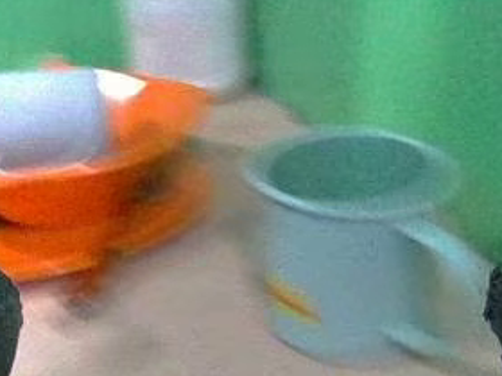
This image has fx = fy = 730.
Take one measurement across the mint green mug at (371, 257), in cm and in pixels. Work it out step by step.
Actual span ≈ 10.3 cm
Endpoints: (350, 128), (388, 356)
Span in the image = sqrt((388 - 350)^2 + (356 - 128)^2) = 231 px
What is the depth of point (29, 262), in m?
0.389
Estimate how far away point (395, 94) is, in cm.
41.7
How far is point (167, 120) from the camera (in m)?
0.446
